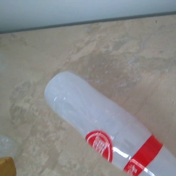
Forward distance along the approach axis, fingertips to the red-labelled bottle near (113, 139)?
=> 61 millimetres.
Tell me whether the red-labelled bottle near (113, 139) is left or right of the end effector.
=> Right.
